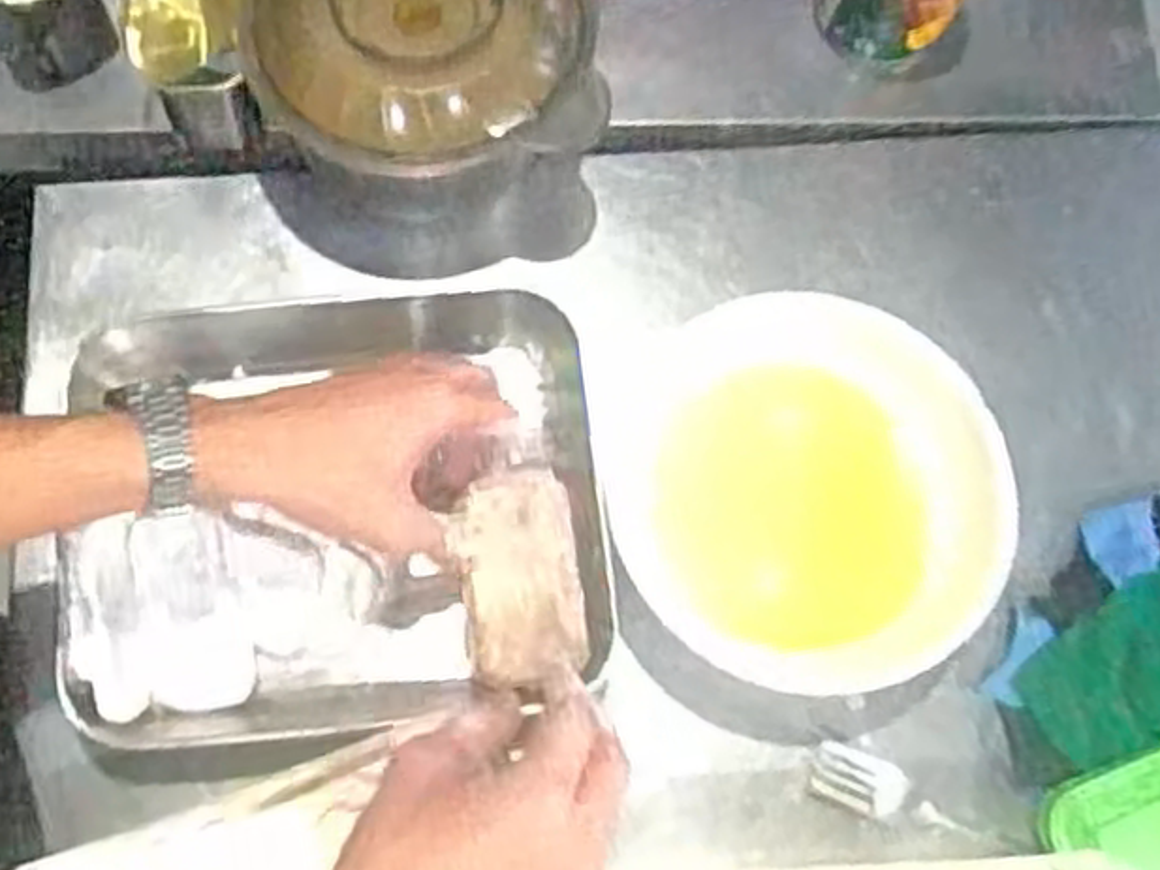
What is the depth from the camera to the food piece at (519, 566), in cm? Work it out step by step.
Edge pixels: (501, 470), (534, 691)
Actual span parallel to the image plane ≈ 10.4 cm
Span in pixels = √((534 − 501)² + (691 − 470)²) = 223 px
Focal length ≈ 1280 px
Distance from the camera = focal length × actual span ÷ span in pixels = 1280 × 10.4 ÷ 223 = 59.7 cm
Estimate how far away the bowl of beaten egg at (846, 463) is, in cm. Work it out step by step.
Edge pixels: (604, 494), (1019, 494)
Actual span parallel to the image plane ≈ 19.3 cm
Span in pixels = 1019 − 604 = 415 px
Distance from the camera = focal length × actual span ÷ span in pixels = 1280 × 19.3 ÷ 415 = 59.5 cm
